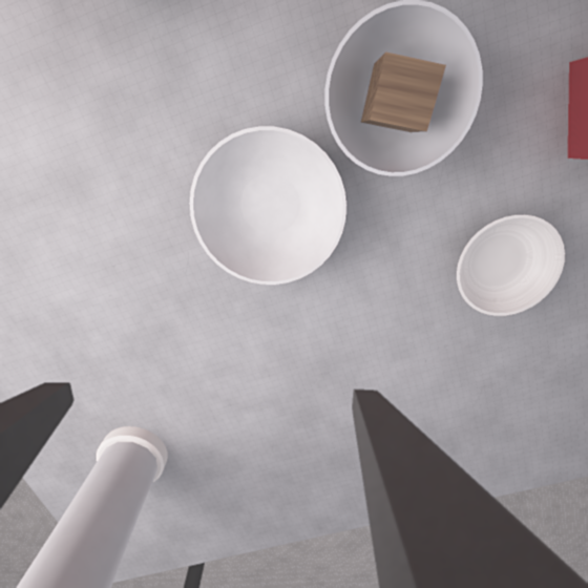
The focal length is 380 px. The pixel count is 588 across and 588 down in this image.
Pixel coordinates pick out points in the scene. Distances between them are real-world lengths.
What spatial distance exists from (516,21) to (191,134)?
317mm

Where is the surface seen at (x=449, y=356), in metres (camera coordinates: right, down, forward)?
(0.193, 0.077, 0.475)

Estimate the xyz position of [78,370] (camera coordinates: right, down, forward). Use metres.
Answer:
(-0.272, 0.096, 0.484)

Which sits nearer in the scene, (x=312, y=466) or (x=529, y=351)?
(x=529, y=351)

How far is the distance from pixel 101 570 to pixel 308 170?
0.421 metres

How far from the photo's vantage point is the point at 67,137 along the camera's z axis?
1.257 feet

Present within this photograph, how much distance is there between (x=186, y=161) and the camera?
0.391 meters

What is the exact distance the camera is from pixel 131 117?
0.376m

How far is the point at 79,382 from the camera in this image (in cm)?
49.1

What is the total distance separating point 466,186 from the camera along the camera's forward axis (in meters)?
0.400

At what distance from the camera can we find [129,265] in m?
0.433

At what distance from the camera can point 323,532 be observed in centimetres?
59.2

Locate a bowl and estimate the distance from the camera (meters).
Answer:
(268, 205), 0.404 meters

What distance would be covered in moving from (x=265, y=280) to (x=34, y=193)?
26.1 centimetres

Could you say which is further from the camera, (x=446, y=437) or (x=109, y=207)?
(x=446, y=437)

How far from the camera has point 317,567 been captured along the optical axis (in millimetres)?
1595

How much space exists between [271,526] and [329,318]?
36.0cm

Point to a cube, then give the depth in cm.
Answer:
(402, 92), 31.6 cm

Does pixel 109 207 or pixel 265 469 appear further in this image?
pixel 265 469
